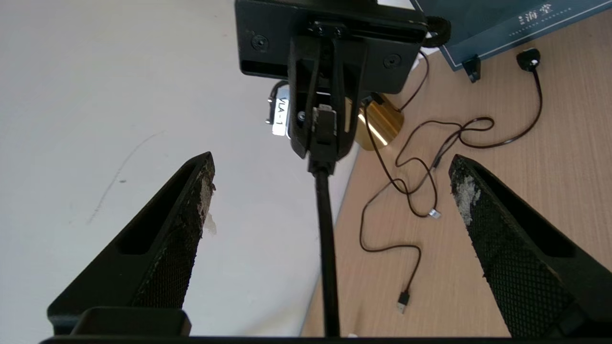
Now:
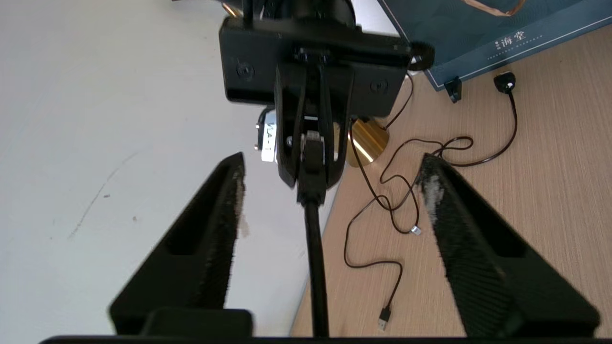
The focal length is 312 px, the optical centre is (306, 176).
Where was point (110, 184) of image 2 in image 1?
[125, 169]
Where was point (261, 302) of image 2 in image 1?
[278, 286]
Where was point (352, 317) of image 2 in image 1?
[369, 300]
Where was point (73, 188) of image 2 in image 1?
[89, 174]
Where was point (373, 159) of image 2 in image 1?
[387, 143]
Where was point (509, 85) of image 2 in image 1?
[534, 62]
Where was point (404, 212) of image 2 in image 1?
[421, 195]
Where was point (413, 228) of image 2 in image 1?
[431, 212]
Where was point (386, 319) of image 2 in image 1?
[405, 303]
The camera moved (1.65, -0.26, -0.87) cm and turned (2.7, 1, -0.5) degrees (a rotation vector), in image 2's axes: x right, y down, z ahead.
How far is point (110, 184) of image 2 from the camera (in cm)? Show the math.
Same point in image 1: (125, 169)
Lens distortion: small
With the camera's turn undone = (125, 169) rotated by (-2.7, -1, 0.5) degrees = (118, 182)
Shift in x = 118 - 110 = 8 px, too small to triangulate
Depth ≈ 40.1 cm
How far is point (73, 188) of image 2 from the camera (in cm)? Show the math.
Same point in image 1: (89, 174)
Lens distortion: small
With the camera's turn undone = (89, 174) rotated by (-2.7, -1, 0.5) degrees = (81, 187)
Shift in x = 81 - 73 = 8 px, too small to triangulate
Depth ≈ 37.4 cm
